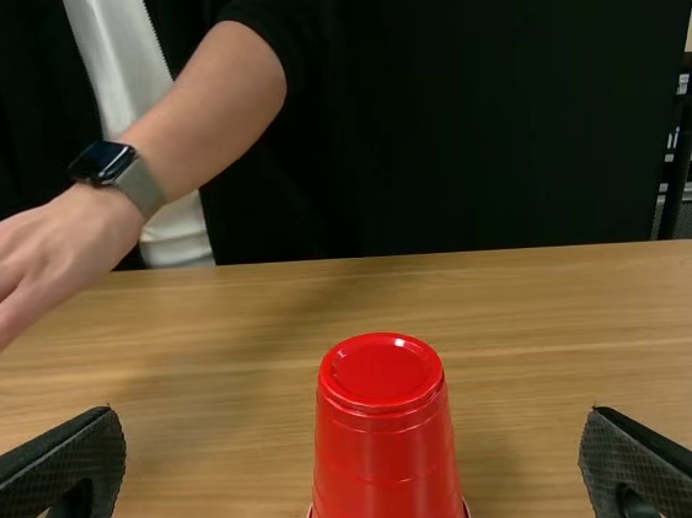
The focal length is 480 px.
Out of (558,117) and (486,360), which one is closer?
(486,360)

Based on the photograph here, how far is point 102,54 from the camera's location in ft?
1.741

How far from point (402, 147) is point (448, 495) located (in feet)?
1.705

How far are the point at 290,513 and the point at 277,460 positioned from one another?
0.046 meters

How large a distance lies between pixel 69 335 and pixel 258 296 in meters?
0.206

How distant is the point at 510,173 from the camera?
28.67 inches

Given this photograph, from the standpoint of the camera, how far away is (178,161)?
0.372m

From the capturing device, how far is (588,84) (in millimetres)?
697

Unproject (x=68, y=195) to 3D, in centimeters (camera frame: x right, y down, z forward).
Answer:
(-19.3, -4.4, 33.0)

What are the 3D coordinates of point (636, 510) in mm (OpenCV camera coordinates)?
(50, 43, 80)

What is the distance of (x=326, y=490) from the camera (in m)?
0.242

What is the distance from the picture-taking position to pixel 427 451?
22.6 cm

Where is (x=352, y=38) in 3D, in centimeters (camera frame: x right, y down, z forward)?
(0.8, -28.4, 61.0)

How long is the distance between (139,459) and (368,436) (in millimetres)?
213

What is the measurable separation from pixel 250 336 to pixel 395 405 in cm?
29.5

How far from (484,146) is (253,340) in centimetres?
44.8

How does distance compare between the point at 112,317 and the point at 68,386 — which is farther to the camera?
the point at 112,317

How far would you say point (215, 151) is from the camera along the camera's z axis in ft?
1.299

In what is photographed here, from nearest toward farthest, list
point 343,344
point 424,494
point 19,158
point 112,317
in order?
point 424,494
point 343,344
point 112,317
point 19,158

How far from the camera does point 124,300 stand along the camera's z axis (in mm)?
582

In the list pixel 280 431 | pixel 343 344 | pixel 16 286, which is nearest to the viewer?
pixel 343 344

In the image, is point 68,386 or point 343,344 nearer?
point 343,344

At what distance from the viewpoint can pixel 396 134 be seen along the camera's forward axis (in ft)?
2.202
